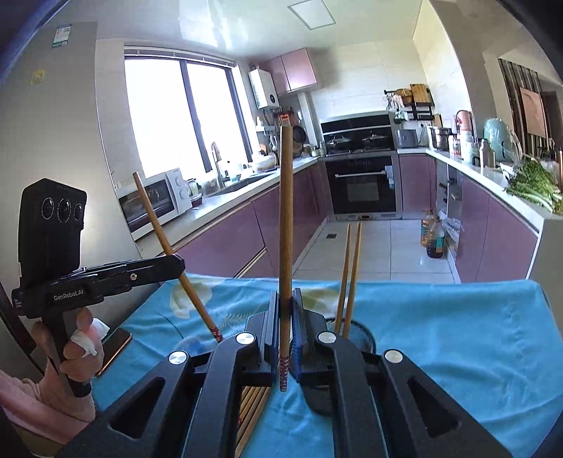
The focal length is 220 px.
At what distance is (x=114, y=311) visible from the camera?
46.4cm

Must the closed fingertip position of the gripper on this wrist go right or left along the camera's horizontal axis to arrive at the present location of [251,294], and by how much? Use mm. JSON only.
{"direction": "left", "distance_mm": 67}

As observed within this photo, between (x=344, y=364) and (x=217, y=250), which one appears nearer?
(x=344, y=364)

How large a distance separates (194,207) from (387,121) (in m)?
2.401

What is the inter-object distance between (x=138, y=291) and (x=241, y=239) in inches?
27.02

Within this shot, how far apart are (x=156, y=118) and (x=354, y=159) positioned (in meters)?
2.003

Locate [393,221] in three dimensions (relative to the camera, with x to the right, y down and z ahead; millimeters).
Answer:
(1278, -256, 2241)

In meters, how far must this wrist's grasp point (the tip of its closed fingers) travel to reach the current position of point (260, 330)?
0.042

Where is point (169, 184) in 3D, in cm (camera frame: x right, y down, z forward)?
(-56.5, -29.6, 94.5)

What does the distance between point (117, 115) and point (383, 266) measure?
2.187 metres

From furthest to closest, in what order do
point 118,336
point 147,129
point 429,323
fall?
point 147,129 > point 118,336 > point 429,323

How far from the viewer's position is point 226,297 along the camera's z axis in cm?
45.4

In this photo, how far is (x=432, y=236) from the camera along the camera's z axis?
4.814ft

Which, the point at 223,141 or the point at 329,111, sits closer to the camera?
the point at 223,141

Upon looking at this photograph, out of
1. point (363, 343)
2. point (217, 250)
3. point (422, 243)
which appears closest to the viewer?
point (363, 343)

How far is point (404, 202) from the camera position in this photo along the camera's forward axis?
2133mm

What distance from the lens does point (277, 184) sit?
61.39 inches

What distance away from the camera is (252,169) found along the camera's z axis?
2.191 meters

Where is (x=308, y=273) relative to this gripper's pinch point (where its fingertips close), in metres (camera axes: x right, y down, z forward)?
(0.210, 0.210, 1.643)

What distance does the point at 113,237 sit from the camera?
0.485 metres

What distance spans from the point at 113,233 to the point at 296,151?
2.601 m

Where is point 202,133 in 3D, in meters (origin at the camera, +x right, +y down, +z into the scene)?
(-0.744, -1.019, 1.712)

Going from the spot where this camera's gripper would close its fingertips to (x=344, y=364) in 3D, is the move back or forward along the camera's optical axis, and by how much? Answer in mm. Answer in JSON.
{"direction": "back", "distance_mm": 64}

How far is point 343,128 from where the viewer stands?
2371mm

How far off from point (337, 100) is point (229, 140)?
152.7cm

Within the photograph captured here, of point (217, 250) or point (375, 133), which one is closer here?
point (217, 250)

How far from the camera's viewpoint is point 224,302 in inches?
17.38
